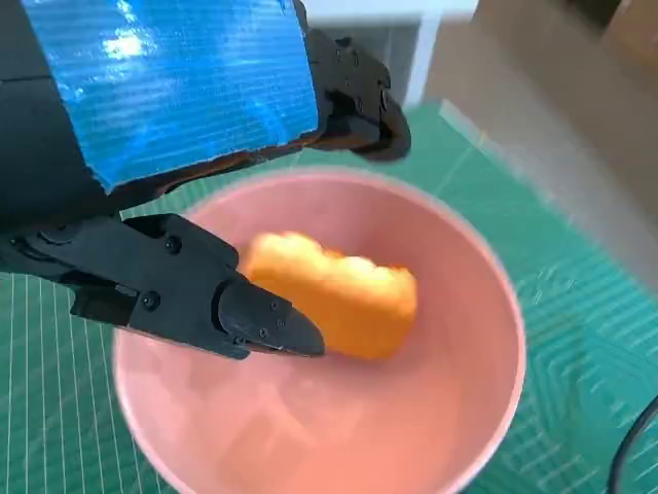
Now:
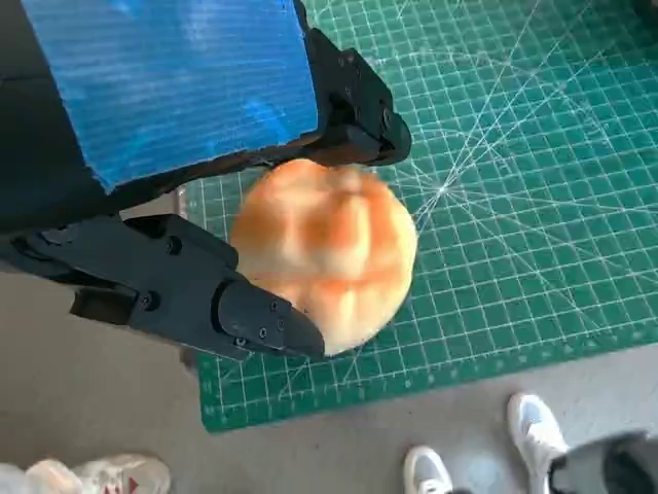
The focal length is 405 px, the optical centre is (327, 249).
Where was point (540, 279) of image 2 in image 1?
out of view
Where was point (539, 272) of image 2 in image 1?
out of view
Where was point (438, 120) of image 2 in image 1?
out of view
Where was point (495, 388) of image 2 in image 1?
out of view
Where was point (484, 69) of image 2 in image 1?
out of view
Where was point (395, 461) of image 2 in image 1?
out of view
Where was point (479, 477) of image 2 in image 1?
out of view
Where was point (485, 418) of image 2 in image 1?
out of view
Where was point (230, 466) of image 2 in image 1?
out of view
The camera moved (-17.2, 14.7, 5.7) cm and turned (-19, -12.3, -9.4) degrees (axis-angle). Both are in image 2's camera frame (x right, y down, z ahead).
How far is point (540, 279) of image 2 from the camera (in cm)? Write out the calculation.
In image 1: out of view, so can't triangulate
Estimated depth ≈ 18.1 cm
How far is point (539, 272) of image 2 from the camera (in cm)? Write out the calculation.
In image 1: out of view, so can't triangulate
Estimated depth ≈ 18.2 cm
